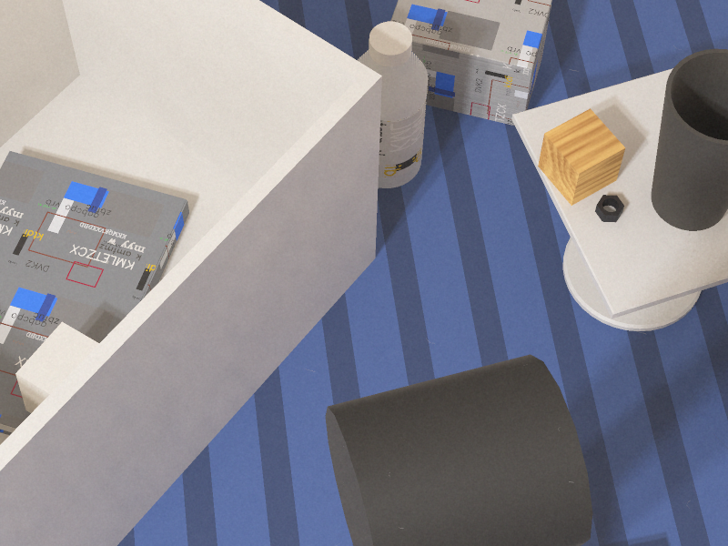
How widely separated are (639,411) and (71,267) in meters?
0.421

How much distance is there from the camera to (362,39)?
124.1 cm

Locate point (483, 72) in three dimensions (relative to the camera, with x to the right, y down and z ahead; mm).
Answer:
(91, -152, 1153)

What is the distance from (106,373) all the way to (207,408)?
172 millimetres

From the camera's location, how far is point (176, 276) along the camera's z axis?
0.870m

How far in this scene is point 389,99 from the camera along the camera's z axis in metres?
1.076

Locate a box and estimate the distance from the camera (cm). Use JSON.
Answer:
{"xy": [478, 52], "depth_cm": 114.1}

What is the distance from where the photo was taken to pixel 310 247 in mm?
1009

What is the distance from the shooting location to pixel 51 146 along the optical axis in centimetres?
117.9

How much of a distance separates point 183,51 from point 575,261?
12.82 inches

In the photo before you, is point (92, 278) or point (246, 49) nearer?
point (246, 49)

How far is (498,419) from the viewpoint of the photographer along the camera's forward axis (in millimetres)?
504

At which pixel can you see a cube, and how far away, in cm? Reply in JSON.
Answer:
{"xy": [581, 156], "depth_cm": 98.9}

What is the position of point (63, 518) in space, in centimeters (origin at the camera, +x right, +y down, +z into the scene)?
(-18.1, 14.8, 91.5)

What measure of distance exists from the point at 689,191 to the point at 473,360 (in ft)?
0.707

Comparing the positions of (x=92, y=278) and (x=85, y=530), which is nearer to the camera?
(x=85, y=530)

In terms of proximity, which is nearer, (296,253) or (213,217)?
(296,253)

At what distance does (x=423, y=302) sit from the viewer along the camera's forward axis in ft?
3.662

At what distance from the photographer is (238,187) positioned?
45.75 inches
